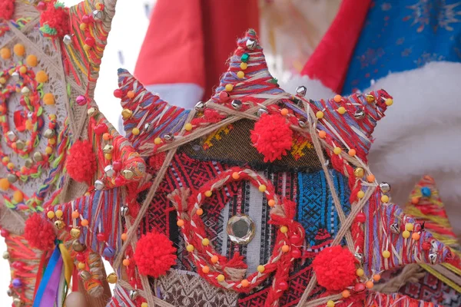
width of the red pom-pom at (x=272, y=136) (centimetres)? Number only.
3.7
